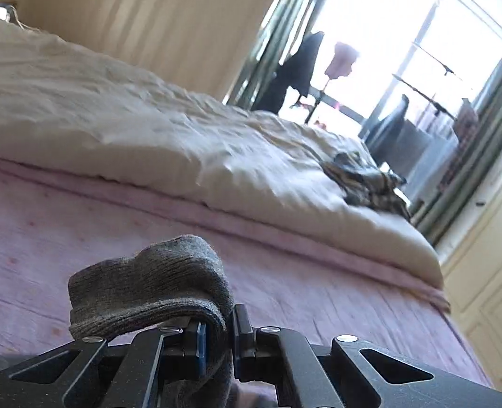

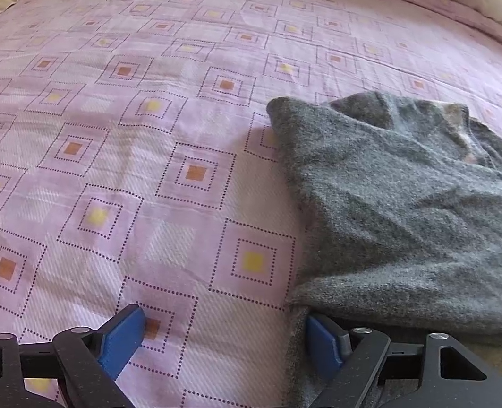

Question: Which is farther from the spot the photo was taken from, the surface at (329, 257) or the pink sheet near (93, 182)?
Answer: the pink sheet near (93, 182)

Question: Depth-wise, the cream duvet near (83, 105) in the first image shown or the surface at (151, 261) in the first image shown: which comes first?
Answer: the surface at (151, 261) in the first image shown

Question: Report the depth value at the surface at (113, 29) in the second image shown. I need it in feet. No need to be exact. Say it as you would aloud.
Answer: one foot

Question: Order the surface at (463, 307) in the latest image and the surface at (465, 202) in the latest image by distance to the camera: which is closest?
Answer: the surface at (463, 307) in the latest image

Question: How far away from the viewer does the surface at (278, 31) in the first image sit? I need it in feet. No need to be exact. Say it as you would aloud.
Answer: seven feet

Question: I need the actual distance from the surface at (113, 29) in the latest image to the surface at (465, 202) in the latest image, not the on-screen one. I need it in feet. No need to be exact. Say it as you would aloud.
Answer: one foot

